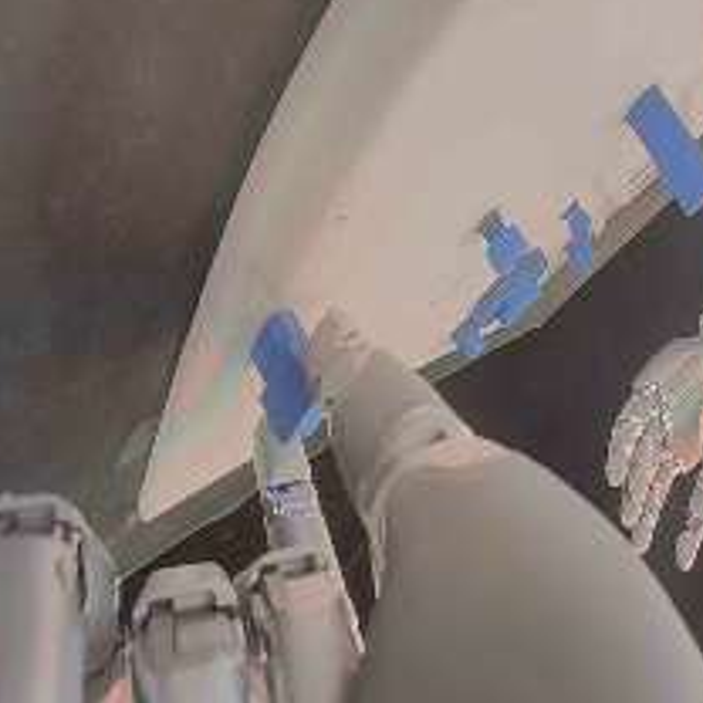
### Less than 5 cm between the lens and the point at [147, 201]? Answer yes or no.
no

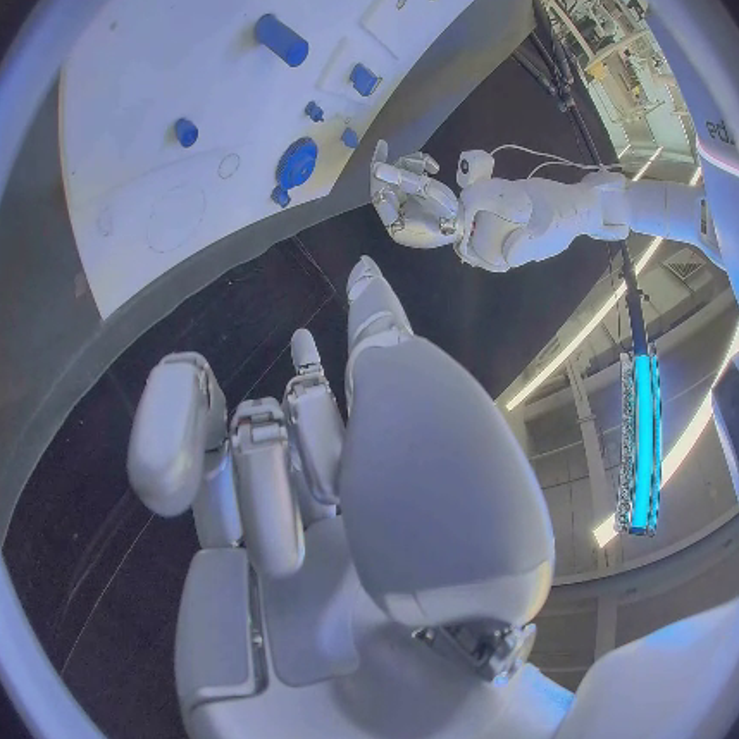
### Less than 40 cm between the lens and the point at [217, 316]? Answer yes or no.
no

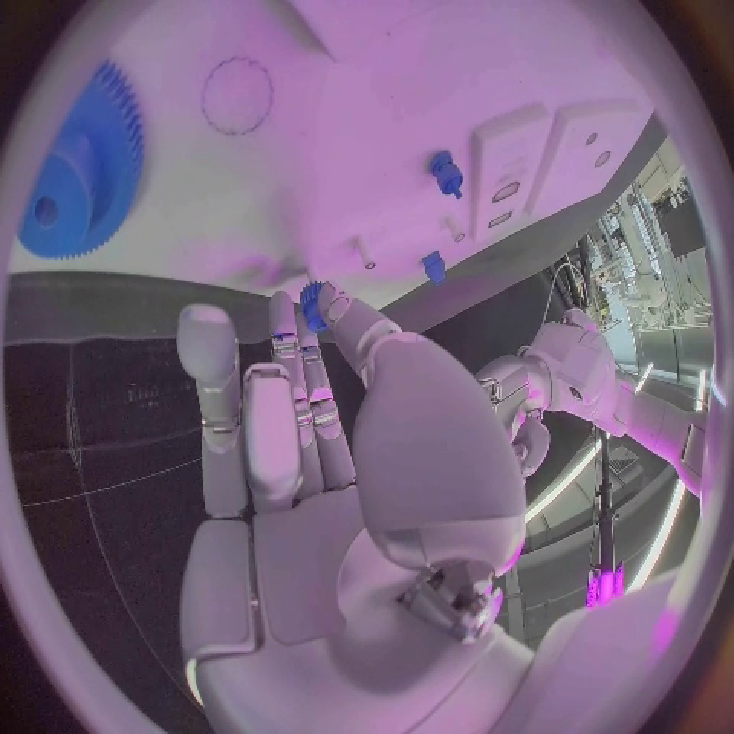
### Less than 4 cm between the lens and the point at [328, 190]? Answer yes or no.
no

